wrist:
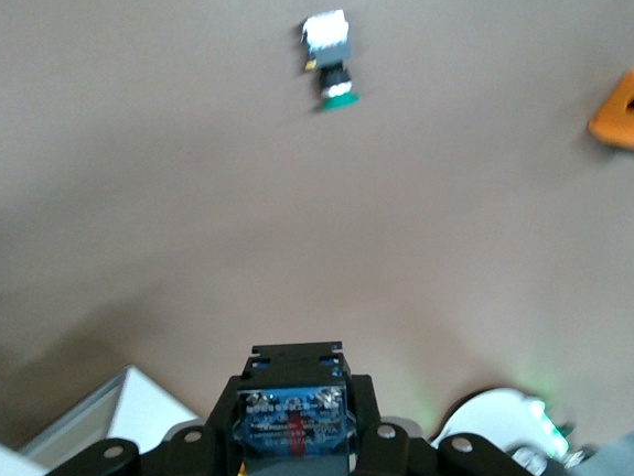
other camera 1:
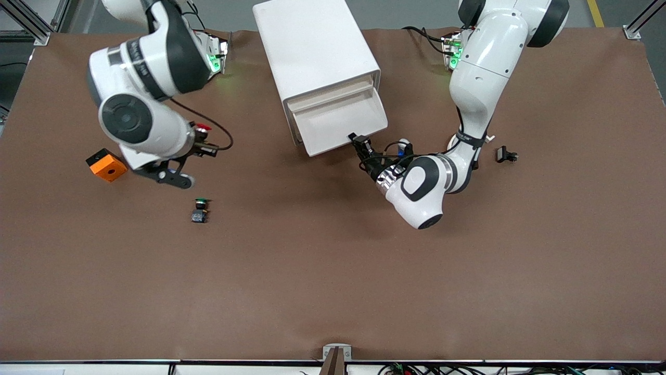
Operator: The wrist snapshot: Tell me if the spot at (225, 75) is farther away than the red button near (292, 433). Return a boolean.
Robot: true
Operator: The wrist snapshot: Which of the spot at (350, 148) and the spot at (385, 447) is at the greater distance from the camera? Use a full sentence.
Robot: Of the spot at (350, 148) and the spot at (385, 447), the one farther from the camera is the spot at (350, 148).
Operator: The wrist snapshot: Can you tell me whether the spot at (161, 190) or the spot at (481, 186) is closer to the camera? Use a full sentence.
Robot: Of the two, the spot at (161, 190) and the spot at (481, 186), the one nearest the camera is the spot at (161, 190).
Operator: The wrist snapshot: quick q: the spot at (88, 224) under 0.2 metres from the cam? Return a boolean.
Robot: false
